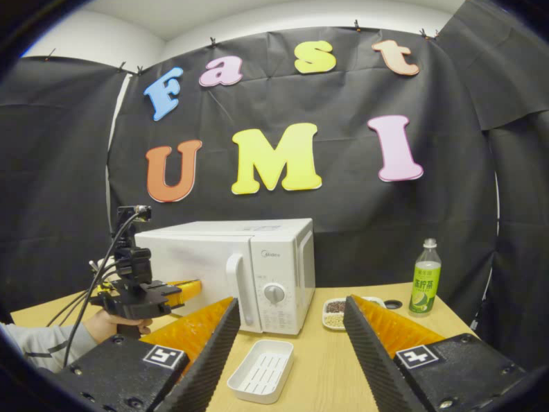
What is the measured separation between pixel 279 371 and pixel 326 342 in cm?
13.7

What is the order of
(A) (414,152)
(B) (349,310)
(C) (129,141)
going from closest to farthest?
(B) (349,310) < (A) (414,152) < (C) (129,141)

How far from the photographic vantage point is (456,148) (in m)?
0.65

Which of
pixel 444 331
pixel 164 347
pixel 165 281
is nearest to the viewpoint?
pixel 164 347

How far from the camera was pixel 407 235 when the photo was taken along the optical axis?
714 millimetres

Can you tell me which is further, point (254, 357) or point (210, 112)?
point (210, 112)

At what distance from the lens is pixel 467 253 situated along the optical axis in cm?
62.3

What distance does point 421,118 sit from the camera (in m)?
0.69

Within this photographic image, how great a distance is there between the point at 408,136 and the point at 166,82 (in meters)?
1.20

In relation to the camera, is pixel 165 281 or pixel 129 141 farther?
pixel 129 141

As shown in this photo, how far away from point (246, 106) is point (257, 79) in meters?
0.18

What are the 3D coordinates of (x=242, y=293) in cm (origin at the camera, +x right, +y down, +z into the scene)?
(-6.3, 18.8, 38.9)

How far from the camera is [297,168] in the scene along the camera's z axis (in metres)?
0.85

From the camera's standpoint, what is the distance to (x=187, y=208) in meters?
0.92

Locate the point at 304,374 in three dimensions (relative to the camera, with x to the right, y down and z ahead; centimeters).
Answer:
(4.6, 32.5, 27.4)

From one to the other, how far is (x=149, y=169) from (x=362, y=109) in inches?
38.29

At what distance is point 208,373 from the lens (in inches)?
2.67

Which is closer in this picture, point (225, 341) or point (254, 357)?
point (225, 341)

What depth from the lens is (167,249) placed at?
467 millimetres

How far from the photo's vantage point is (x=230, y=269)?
0.38m

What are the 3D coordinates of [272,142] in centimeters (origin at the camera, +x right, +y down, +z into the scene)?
(-0.9, -29.5, 87.8)

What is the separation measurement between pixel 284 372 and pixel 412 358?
311 mm

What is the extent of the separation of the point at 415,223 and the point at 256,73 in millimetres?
1022
